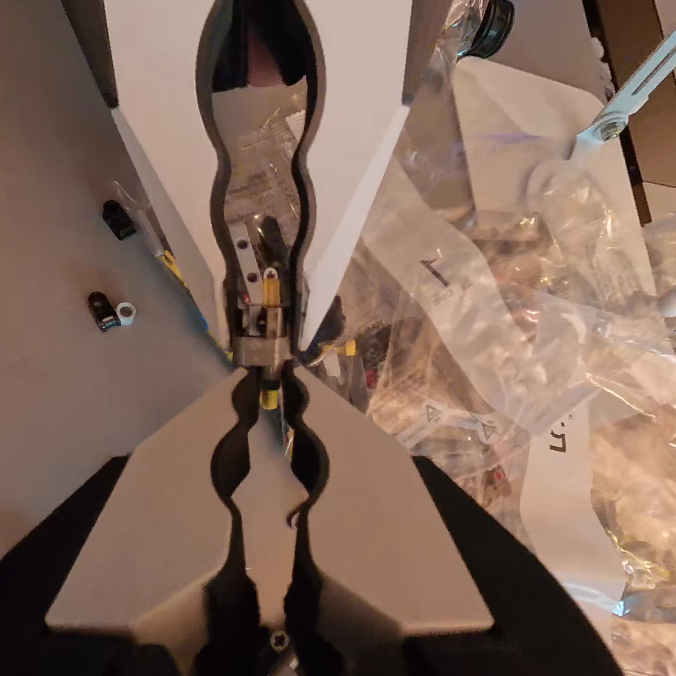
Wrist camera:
What's the depth of the surface at 205,211 in this frame? [cm] A rough figure will do. Number only.
11
How far apart, point to point, are the surface at 503,423 and the surface at 75,96? [cm] A rough figure will do. Number only.
25
Order the surface at 255,375 and the surface at 503,423 by distance to the camera: which is closest?
surface at 255,375
i need the depth for the surface at 311,558
[cm] A rough figure will do. Number only.
7
Range to the surface at 75,96? [cm] A rough figure will do. Number only.
21
If you measured from the camera, would the surface at 430,276 or the surface at 52,472 be closer?
surface at 52,472
If you stretched a string from the surface at 311,558 straight to the surface at 205,211, how long would it be? [cm] A rough figure will do. Number only.
9
